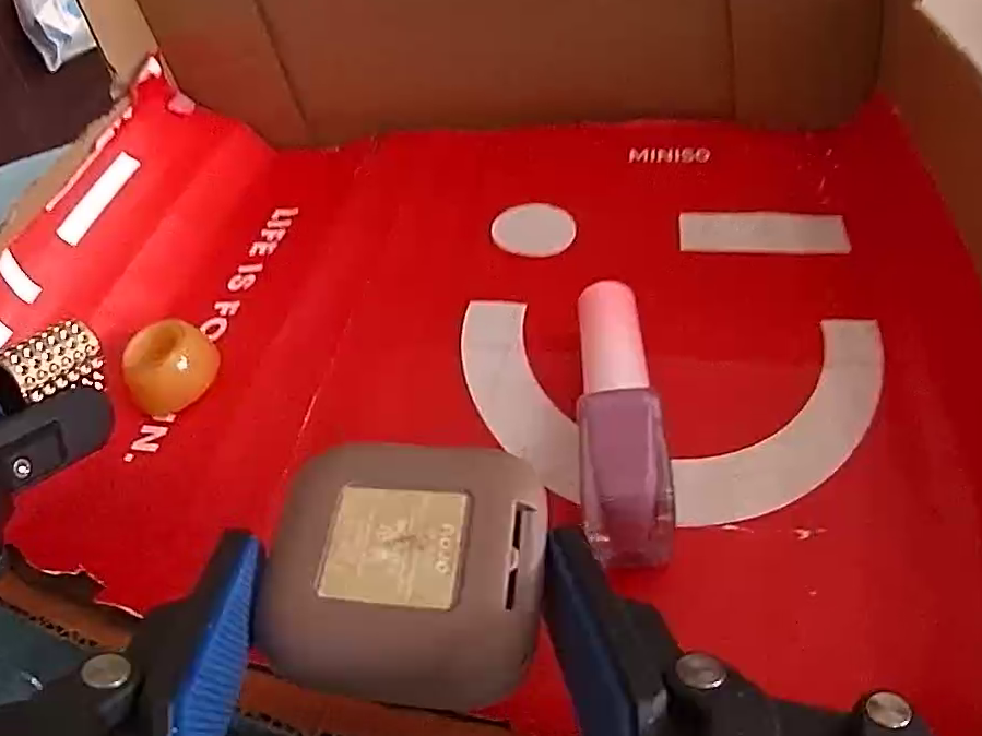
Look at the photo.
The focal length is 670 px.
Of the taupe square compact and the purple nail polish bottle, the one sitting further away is the purple nail polish bottle.
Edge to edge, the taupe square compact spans 47 millimetres.
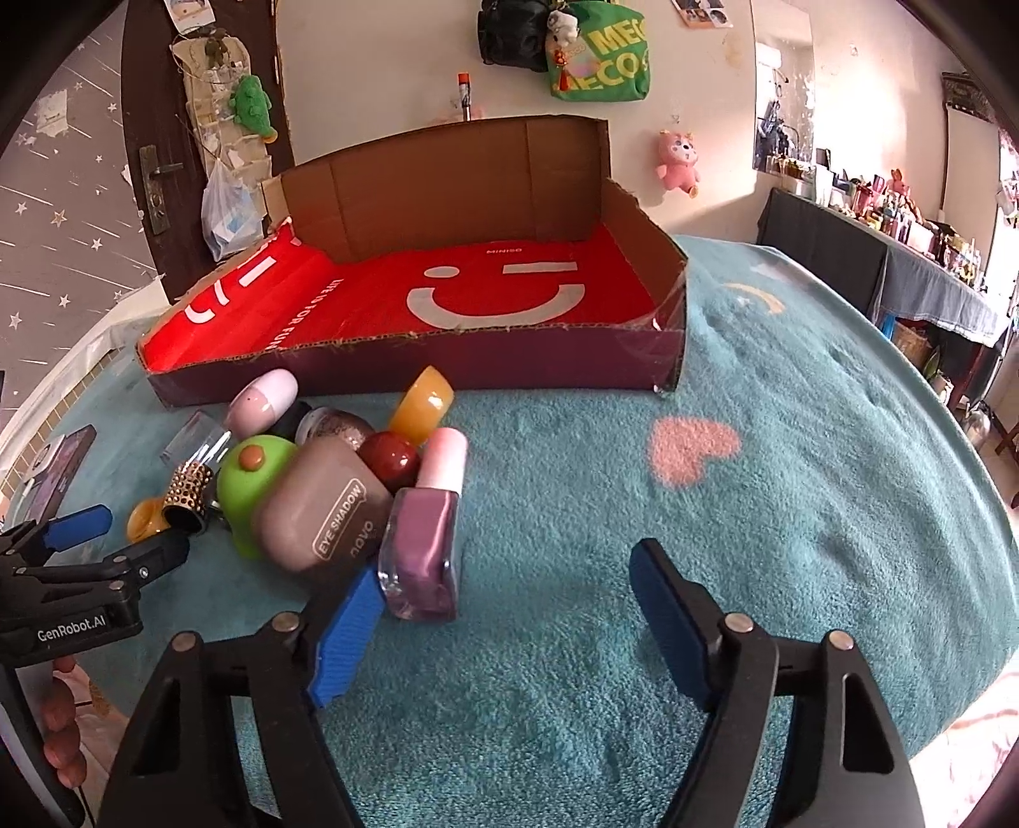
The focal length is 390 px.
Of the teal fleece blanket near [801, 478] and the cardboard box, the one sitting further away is the cardboard box.
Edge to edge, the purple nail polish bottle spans 20 millimetres.
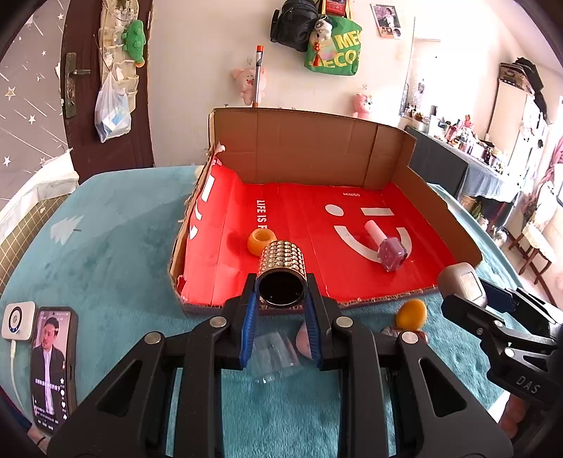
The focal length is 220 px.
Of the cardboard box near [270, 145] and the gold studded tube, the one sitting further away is the cardboard box.
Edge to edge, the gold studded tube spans 24 millimetres.
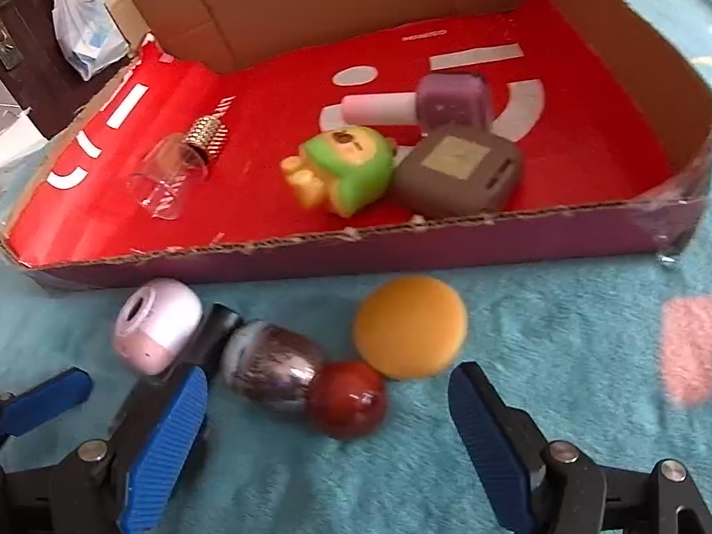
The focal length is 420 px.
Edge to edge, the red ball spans 25 millimetres.
